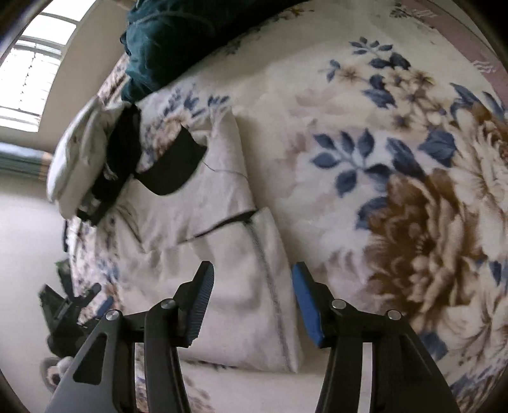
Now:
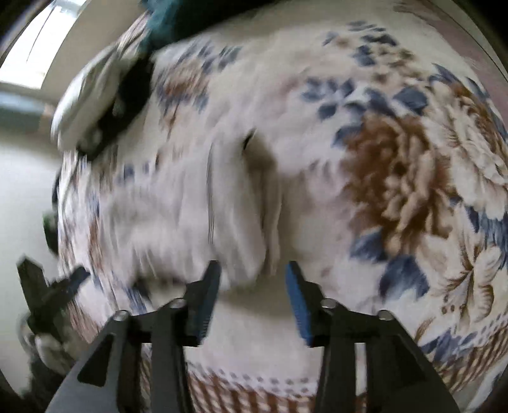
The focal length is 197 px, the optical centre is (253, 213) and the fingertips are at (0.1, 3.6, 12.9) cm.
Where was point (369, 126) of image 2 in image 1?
[396, 196]
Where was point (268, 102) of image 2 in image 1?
[275, 173]
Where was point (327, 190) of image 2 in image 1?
[351, 284]
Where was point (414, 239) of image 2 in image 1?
[437, 315]
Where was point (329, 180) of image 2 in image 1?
[353, 273]
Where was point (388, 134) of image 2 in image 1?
[416, 203]
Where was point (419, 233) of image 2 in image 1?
[443, 308]
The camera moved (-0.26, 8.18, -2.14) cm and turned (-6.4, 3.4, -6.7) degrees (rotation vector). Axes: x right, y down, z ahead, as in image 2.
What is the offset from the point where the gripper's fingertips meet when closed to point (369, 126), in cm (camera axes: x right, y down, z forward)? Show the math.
In image 1: (396, 196)
Lens distortion: too large to triangulate
Depth ~ 18.0 cm
Right of the camera ~ 13.2 cm
Down from the camera ~ -10.0 cm
From the fingertips = (right, down, depth) - fingertips = (13.2, -10.0, 18.0) - (0.1, 3.6, 12.9) = (13.1, -13.6, 5.1) cm
Is that point where the fingertips would close? no
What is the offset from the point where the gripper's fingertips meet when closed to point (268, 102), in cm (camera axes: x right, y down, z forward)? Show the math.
In image 1: (275, 173)
Lens distortion: too large to triangulate
Depth ~ 23.0 cm
Right of the camera ~ 2.0 cm
Down from the camera ~ -14.8 cm
From the fingertips = (right, down, depth) - fingertips = (2.0, -14.8, 23.0) - (0.1, 3.6, 12.9) = (1.9, -18.4, 10.1) cm
Is that point where the fingertips would close? no
